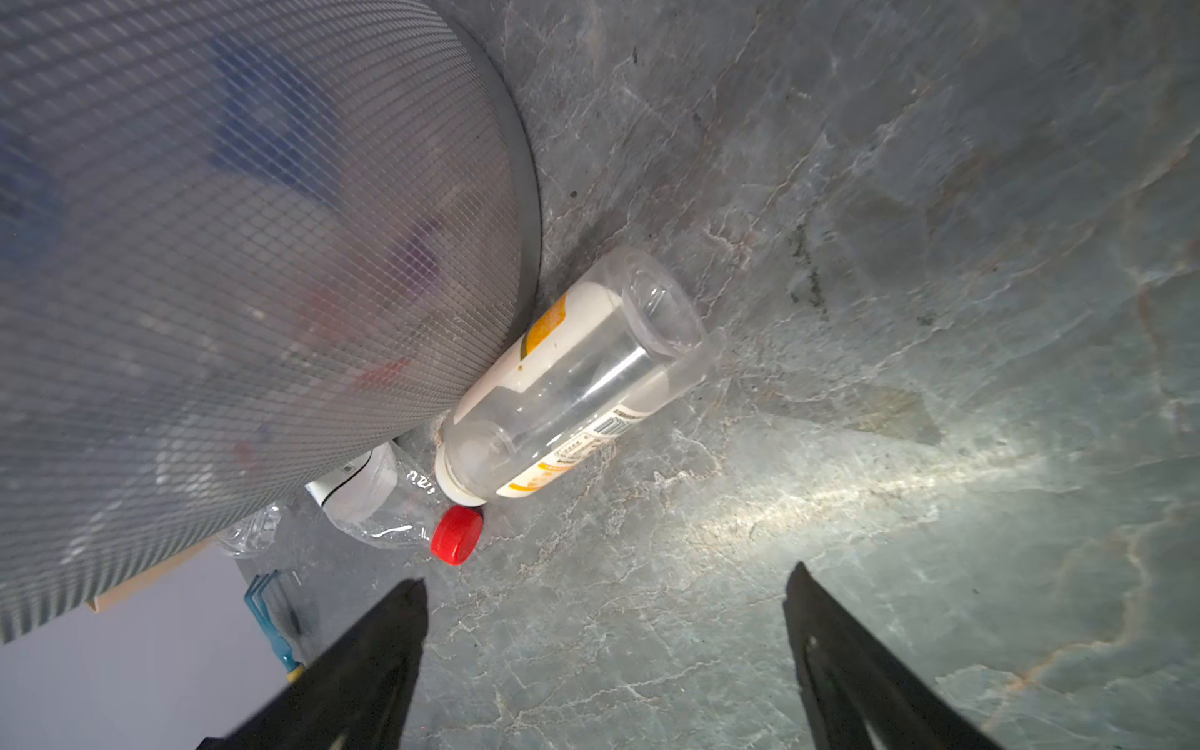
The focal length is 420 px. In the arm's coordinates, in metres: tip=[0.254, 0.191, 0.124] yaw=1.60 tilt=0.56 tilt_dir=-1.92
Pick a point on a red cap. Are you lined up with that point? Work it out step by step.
Red cap: pixel (456, 537)
Spot straight below the gripper: (726, 420)
Error right in the picture ≈ -0.153 m
Error up in the picture ≈ -0.096 m
Picture right, in the arm's axes = (cos(yaw), sin(yaw)) = (cos(1.60), sin(1.60)) = (-0.029, 1.000)
Picture up, in the arm's axes = (-sin(yaw), cos(yaw)) = (-1.000, -0.029)
Move = error right × picture right + error up × picture up = -0.153 × (-0.029, 1.000) + (-0.096) × (-1.000, -0.029) = (0.100, -0.150) m
New position = tip + move = (0.254, 0.191) + (0.100, -0.150) = (0.354, 0.041) m
Distance to move = √(0.100² + (-0.150)²) = 0.180 m
Lined up (within 0.02 m)? 0.180 ≥ 0.02, so no
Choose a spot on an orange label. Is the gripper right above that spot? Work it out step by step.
Orange label: pixel (556, 314)
Spot straight below the gripper: (726, 420)
Error right in the picture ≈ -0.055 m
Error up in the picture ≈ 0.048 m
Picture right, in the arm's axes = (cos(yaw), sin(yaw)) = (cos(1.60), sin(1.60)) = (-0.029, 1.000)
Picture up, in the arm's axes = (-sin(yaw), cos(yaw)) = (-1.000, -0.029)
Move = error right × picture right + error up × picture up = -0.055 × (-0.029, 1.000) + 0.048 × (-1.000, -0.029) = (-0.046, -0.056) m
New position = tip + move = (0.254, 0.191) + (-0.046, -0.056) = (0.208, 0.135) m
Distance to move = √((-0.046)² + (-0.056)²) = 0.072 m
Lined up (within 0.02 m)? 0.072 ≥ 0.02, so no
